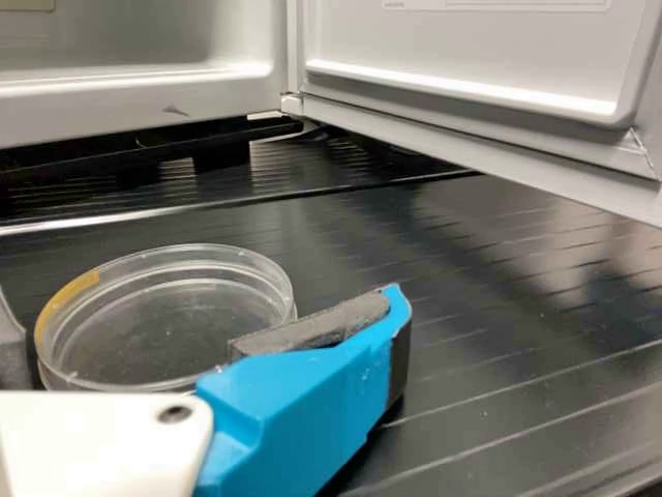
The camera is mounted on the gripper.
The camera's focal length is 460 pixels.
The point at (17,260) is it farther from camera than the point at (301,109)? True or false?
Answer: False
Depth ordering question: the point at (414,341) in front of the point at (73,130) relative to the camera? True or false?
Answer: True
what depth is the point at (622,89) at
Answer: Around 0.196 m.
I wonder if the point at (241,252) is further away from the camera than the point at (458,235). True or false?
Answer: False
How far is the point at (17,260) to the point at (622,89)?
Answer: I'd say 0.306 m.
Using depth, how far is the point at (458,235) from the point at (301,109)?
Answer: I get 0.222 m.
Find the distance between the point at (241,252) and the point at (73,130).
Answer: Around 0.187 m.
